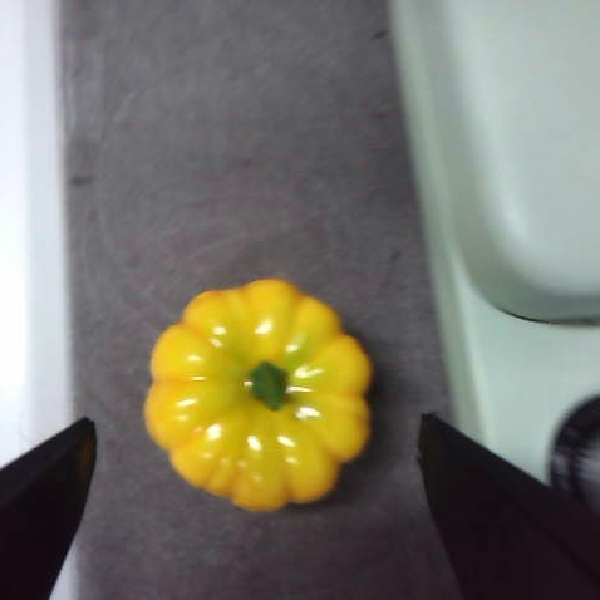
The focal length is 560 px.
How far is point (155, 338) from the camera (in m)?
0.241
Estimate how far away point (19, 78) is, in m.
0.265
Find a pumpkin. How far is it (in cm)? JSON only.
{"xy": [260, 393], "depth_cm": 17.9}
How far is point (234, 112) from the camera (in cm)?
26.1
